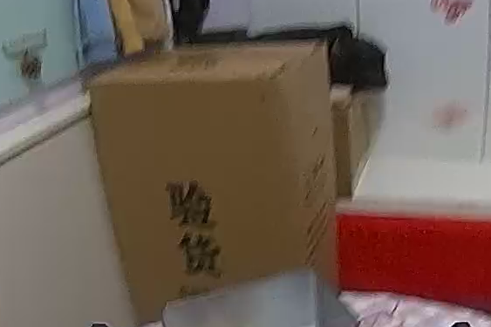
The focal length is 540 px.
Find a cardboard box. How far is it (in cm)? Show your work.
Pixel: (355, 111)
Endpoints: (354, 92), (354, 185)
Size in the image = 185 - 92 = 93 px
Physical size ≈ 25.7 cm
Distance = focal length * physical size / size in the image = 540 * 25.7 / 93 = 149.2 cm
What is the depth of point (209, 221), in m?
1.132
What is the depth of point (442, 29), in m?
1.509
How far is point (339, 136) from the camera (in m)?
1.386
